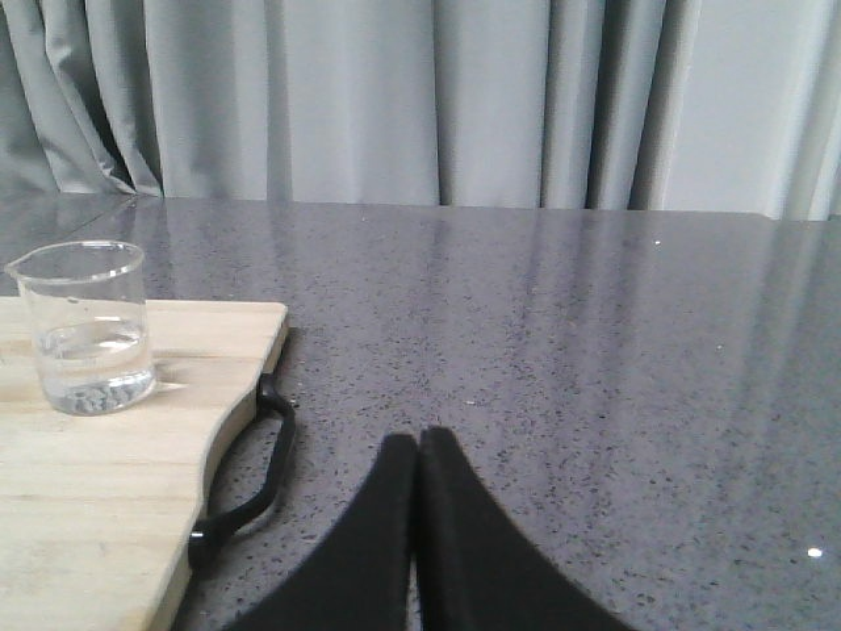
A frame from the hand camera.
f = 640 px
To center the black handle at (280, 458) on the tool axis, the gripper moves 5.5 cm left and 7.5 cm down.
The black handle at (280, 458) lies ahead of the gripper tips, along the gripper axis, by 11.6 cm.
